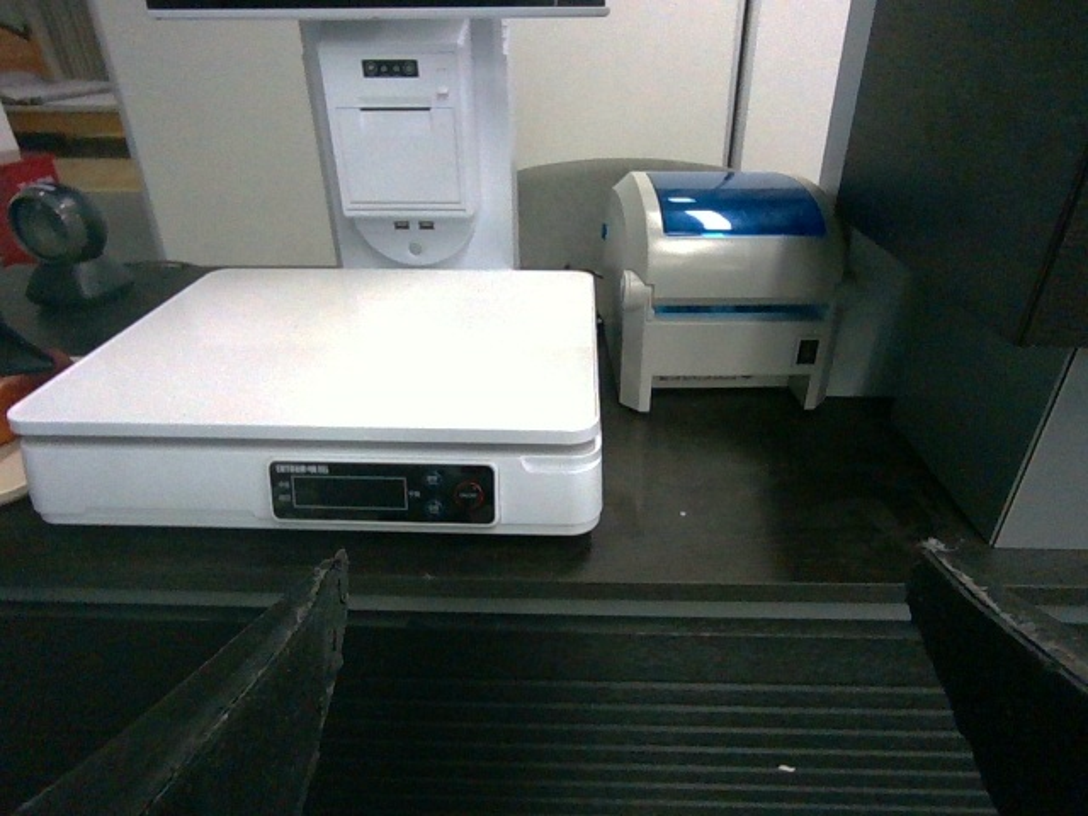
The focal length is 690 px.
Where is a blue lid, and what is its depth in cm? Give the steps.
Location: (745, 211)
Edges: (660, 204), (816, 204)
Size in the image = 816 − 660 = 156 px
Real size ≈ 12.0 cm
Distance = focal length × real size / size in the image = 690 × 12.0 / 156 = 53.1 cm
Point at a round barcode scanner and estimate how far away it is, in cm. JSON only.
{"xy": [60, 238], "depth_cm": 76.4}
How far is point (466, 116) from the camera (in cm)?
59.8
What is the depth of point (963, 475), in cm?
45.8
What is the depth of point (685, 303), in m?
0.52
